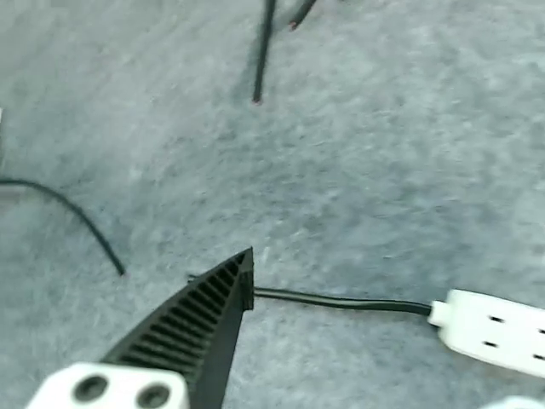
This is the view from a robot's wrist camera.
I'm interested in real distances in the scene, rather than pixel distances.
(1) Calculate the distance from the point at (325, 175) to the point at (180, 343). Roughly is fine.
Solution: Somewhere around 14cm.
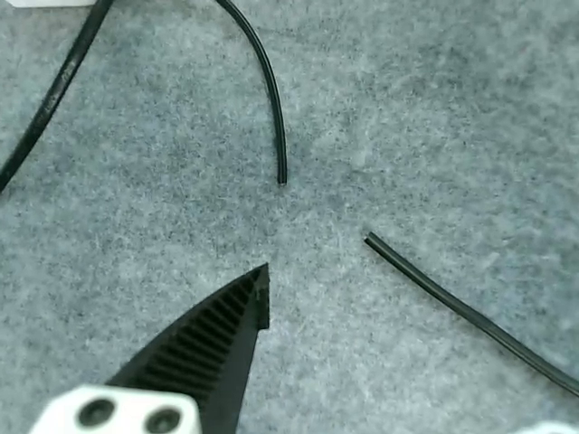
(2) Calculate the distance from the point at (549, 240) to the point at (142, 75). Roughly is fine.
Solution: Somewhere around 18cm.
